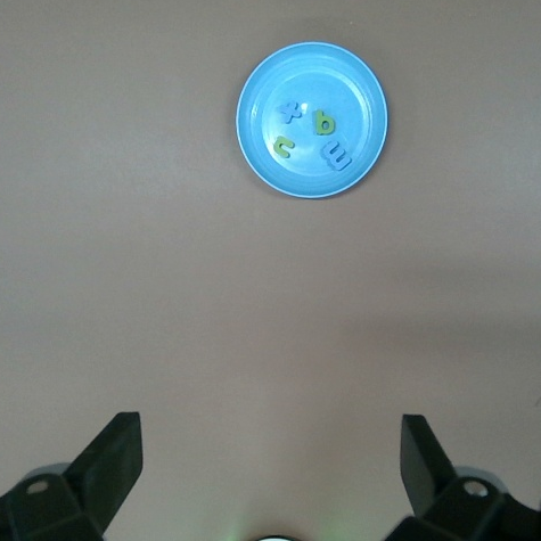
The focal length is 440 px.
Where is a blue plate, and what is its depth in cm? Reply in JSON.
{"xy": [312, 57], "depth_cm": 57.6}
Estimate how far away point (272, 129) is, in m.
0.60
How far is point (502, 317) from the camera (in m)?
0.64
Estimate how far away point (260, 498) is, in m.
0.69
